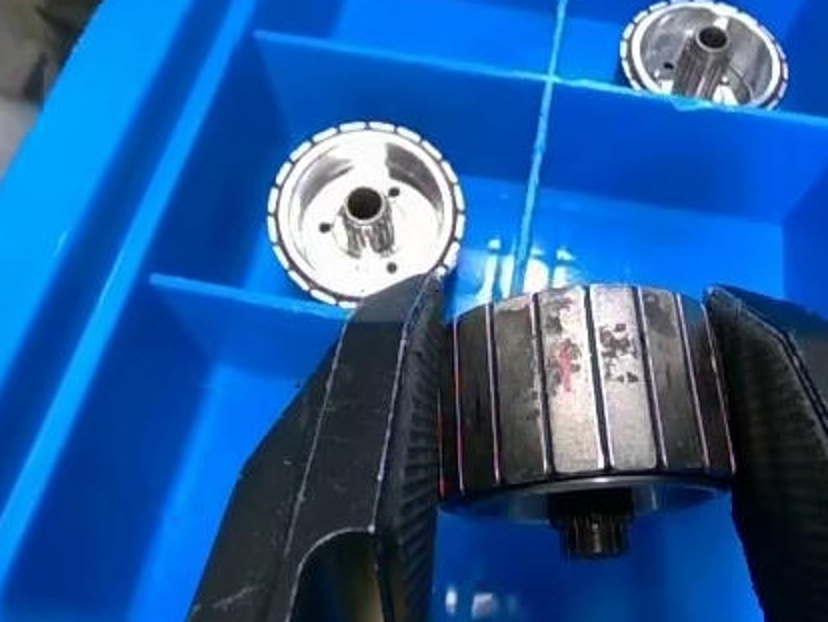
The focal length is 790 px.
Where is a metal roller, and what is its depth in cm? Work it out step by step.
Location: (583, 419)
Endpoints: (577, 287), (592, 557)
Apparent span = √((592 − 577)² + (557 − 287)²) = 270 px
Actual span ≈ 3.0 cm
Depth = focal length × actual span ÷ apparent span = 790 × 3.0 ÷ 270 = 8.8 cm
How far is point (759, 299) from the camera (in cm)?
8.9
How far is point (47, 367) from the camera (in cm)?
9.8
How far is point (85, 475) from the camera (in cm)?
10.2
